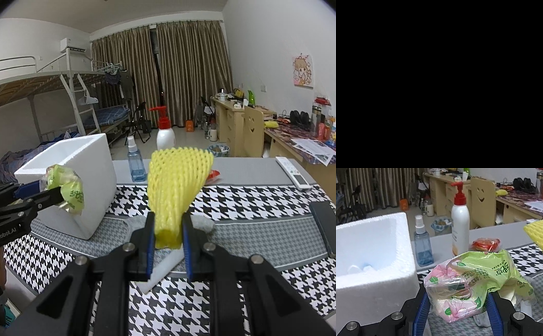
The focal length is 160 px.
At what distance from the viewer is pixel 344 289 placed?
121mm

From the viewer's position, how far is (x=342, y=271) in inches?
10.50

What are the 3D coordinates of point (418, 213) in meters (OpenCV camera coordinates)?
(-0.421, -0.750, 3.000)

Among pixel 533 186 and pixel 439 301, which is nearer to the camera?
pixel 439 301

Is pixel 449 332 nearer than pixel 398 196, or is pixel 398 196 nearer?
pixel 449 332

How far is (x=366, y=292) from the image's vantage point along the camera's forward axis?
0.421ft

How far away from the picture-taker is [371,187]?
3.23 m

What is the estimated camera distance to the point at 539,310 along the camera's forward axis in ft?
0.82

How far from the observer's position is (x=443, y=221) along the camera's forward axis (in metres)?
1.88

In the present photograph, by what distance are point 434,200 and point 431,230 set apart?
749 mm

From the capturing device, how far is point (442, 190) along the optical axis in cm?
249.9

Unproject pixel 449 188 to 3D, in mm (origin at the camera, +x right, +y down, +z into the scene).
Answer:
(113, -839, 1949)

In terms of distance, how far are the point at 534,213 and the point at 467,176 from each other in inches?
50.27

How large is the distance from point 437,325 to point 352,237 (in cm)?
21.9

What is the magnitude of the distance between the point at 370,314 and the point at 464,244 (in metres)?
0.28

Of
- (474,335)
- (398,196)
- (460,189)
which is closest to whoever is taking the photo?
(474,335)

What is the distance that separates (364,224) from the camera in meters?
0.25

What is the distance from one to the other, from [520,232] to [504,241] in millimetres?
109

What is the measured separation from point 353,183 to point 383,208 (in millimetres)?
984

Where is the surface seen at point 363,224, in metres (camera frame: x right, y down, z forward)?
(-0.135, -0.047, 0.252)

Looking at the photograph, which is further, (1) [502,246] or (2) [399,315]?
(1) [502,246]

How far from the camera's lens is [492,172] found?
5.937 feet

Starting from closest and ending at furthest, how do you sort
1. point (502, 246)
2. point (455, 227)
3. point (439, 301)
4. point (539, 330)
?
point (539, 330), point (439, 301), point (455, 227), point (502, 246)
